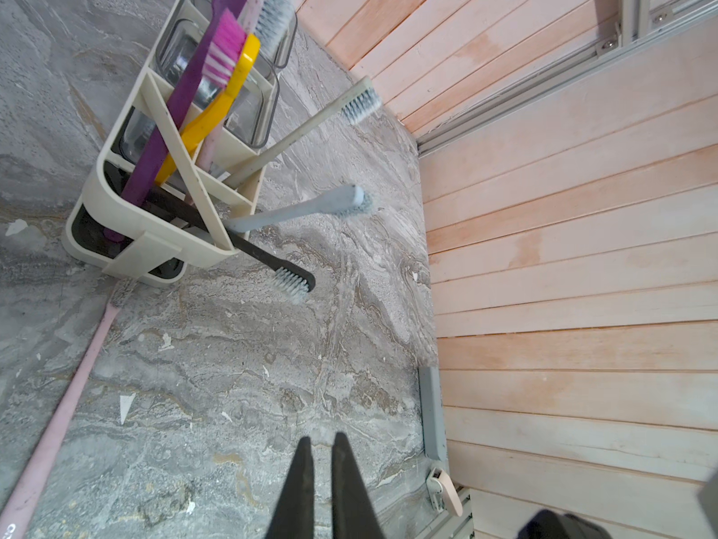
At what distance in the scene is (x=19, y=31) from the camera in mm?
186

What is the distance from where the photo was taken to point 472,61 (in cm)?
59.3

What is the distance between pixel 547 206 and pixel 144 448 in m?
0.701

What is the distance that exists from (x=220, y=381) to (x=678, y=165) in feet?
2.343

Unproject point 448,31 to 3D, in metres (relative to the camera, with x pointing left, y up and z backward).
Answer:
(-0.143, 0.368, -0.529)

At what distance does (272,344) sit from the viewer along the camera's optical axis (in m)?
0.307

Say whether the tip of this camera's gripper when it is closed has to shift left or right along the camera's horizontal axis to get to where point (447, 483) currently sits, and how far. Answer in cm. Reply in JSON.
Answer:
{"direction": "right", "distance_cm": 15.1}

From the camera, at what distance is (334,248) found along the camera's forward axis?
1.365ft

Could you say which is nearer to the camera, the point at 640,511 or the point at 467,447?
the point at 640,511

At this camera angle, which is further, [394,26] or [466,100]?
[466,100]

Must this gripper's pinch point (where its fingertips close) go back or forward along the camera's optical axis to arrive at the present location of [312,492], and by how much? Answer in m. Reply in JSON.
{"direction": "back", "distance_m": 0.023}

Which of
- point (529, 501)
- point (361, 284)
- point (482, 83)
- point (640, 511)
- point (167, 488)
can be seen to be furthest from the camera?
point (482, 83)

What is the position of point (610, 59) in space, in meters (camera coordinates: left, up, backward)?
(-0.428, 0.340, -0.588)

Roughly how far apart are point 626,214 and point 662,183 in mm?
57

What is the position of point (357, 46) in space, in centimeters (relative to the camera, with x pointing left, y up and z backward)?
(0.6, 35.6, -52.6)

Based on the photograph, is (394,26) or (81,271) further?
(394,26)

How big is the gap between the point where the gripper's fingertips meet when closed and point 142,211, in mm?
126

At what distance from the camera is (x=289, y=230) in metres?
0.354

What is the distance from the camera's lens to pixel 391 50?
0.546m

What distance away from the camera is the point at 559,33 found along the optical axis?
1.862 ft

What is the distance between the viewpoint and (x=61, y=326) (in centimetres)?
17.6

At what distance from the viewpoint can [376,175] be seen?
54.6cm

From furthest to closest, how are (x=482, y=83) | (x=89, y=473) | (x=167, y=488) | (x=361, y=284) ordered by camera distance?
(x=482, y=83), (x=361, y=284), (x=167, y=488), (x=89, y=473)

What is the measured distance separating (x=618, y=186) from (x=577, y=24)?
26.0cm

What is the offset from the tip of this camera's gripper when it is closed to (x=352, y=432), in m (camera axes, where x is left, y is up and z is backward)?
(-0.002, -0.142, -0.289)

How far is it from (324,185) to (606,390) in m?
0.554
